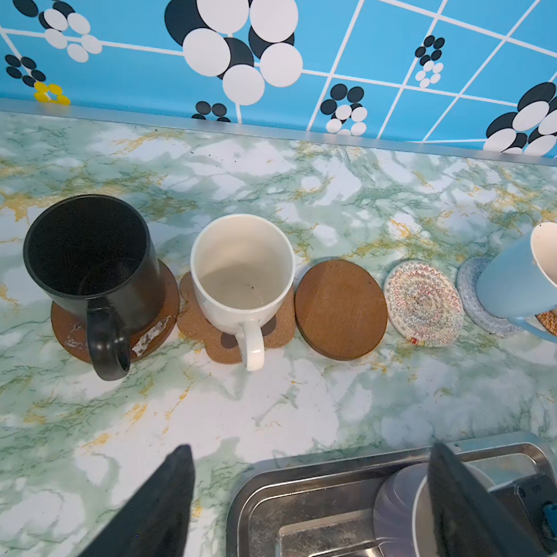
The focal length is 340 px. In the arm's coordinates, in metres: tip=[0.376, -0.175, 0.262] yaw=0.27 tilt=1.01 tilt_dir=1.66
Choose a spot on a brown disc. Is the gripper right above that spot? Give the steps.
Brown disc: pixel (340, 309)
Spot straight below the gripper: (231, 470)
Error right in the image ≈ 0.105 m
Error up in the image ≈ 0.149 m
Image right, in the arm's axes = (cos(yaw), sin(yaw)) = (cos(0.27), sin(0.27)) = (0.964, 0.267)
Image up, in the arm's axes = (-sin(yaw), cos(yaw)) = (-0.267, 0.964)
Move = error right × image right + error up × image up = 0.105 × (0.964, 0.267) + 0.149 × (-0.267, 0.964) = (0.061, 0.172) m
New position = tip + move = (0.376, -0.175) + (0.061, 0.172) = (0.437, -0.003) m
Distance to move = √(0.061² + 0.172²) = 0.182 m
Lined up (within 0.02 m)? 0.182 ≥ 0.02, so no
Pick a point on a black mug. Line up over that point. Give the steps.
Black mug: pixel (88, 257)
Spot straight below the gripper: (231, 470)
Error right in the image ≈ -0.147 m
Error up in the image ≈ 0.158 m
Image right, in the arm's axes = (cos(yaw), sin(yaw)) = (cos(0.27), sin(0.27)) = (0.964, 0.267)
Image up, in the arm's axes = (-sin(yaw), cos(yaw)) = (-0.267, 0.964)
Move = error right × image right + error up × image up = -0.147 × (0.964, 0.267) + 0.158 × (-0.267, 0.964) = (-0.184, 0.113) m
New position = tip + move = (0.376, -0.175) + (-0.184, 0.113) = (0.192, -0.062) m
Distance to move = √((-0.184)² + 0.113²) = 0.216 m
Lined up to begin with (within 0.02 m)? 0.216 ≥ 0.02, so no
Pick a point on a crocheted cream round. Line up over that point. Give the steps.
Crocheted cream round: pixel (423, 304)
Spot straight below the gripper: (231, 470)
Error right in the image ≈ 0.214 m
Error up in the image ≈ 0.167 m
Image right, in the arm's axes = (cos(yaw), sin(yaw)) = (cos(0.27), sin(0.27)) = (0.964, 0.267)
Image up, in the arm's axes = (-sin(yaw), cos(yaw)) = (-0.267, 0.964)
Move = error right × image right + error up × image up = 0.214 × (0.964, 0.267) + 0.167 × (-0.267, 0.964) = (0.162, 0.218) m
New position = tip + move = (0.376, -0.175) + (0.162, 0.218) = (0.538, 0.043) m
Distance to move = √(0.162² + 0.218²) = 0.272 m
Lined up to begin with (within 0.02 m)? 0.272 ≥ 0.02, so no
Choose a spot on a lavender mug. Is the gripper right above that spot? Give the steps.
Lavender mug: pixel (399, 510)
Spot straight below the gripper: (231, 470)
Error right in the image ≈ 0.131 m
Error up in the image ≈ -0.027 m
Image right, in the arm's axes = (cos(yaw), sin(yaw)) = (cos(0.27), sin(0.27)) = (0.964, 0.267)
Image up, in the arm's axes = (-sin(yaw), cos(yaw)) = (-0.267, 0.964)
Move = error right × image right + error up × image up = 0.131 × (0.964, 0.267) + (-0.027) × (-0.267, 0.964) = (0.133, 0.009) m
New position = tip + move = (0.376, -0.175) + (0.133, 0.009) = (0.509, -0.166) m
Distance to move = √(0.133² + 0.009²) = 0.133 m
Lined up (within 0.02 m)? 0.133 ≥ 0.02, so no
